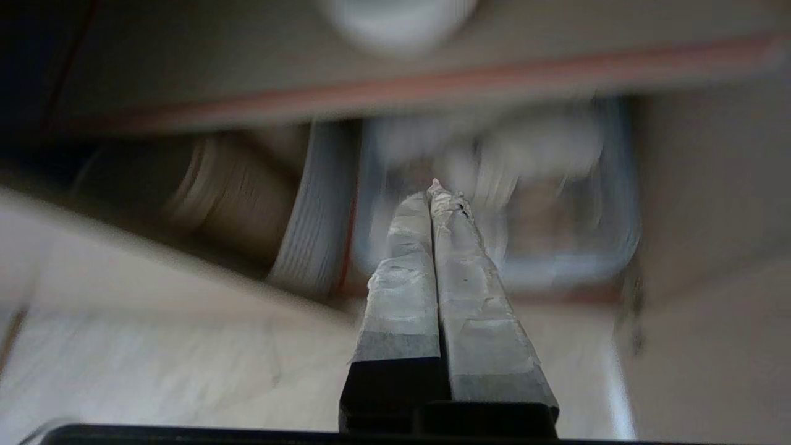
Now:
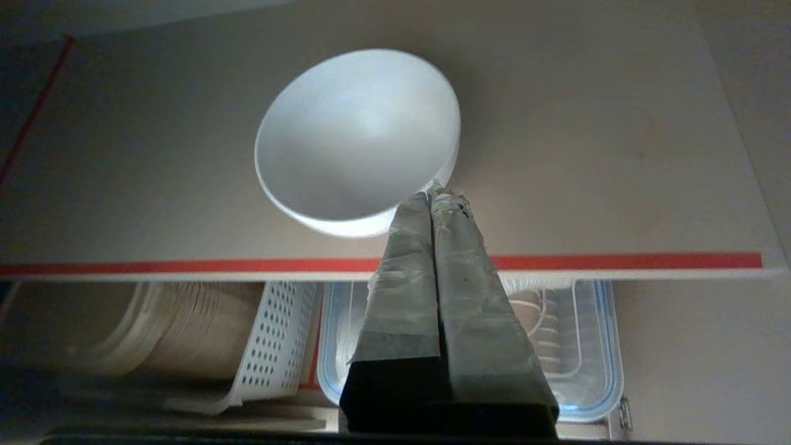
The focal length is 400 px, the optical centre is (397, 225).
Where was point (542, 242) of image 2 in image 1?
[563, 48]
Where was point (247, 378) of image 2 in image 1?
[288, 258]
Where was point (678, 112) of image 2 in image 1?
out of view
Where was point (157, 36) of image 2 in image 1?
out of view
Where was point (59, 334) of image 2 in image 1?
[128, 199]
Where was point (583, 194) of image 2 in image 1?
[602, 8]
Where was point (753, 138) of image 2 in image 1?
out of view
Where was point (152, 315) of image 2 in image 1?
[207, 181]
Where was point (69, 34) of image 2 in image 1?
out of view
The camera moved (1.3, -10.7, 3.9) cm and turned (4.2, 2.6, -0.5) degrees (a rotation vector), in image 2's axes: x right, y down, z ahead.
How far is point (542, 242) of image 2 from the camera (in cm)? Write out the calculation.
Match in image 1: (563, 48)
Lens distortion: small
Without the rotation = (563, 48) rotated by (-4.2, -2.6, 0.5) degrees = (539, 86)
Shift in y = 86 - 242 = -156 px
Pixels from centre = 86 - 225 = -139 px
Depth = (focal length · move down - pixels from centre · move ahead) / shift = (400 · (-10.7) - (-139) · 3.9) / (-156) = (-4280 - (-542.1)) / (-156) = -3737.9 / (-156) = 24.0 cm
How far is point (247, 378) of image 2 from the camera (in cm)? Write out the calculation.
Match in image 1: (288, 258)
Lens distortion: small
Without the rotation = (288, 258) rotated by (-4.2, -2.6, 0.5) degrees = (267, 287)
Shift in y = 287 - 378 = -91 px
Pixels from centre = 287 - 225 = 62 px
Depth = (focal length · move down - pixels from centre · move ahead) / shift = (400 · (-10.7) - 62 · 3.9) / (-91) = (-4280 - 241.8) / (-91) = -4521.8 / (-91) = 49.7 cm
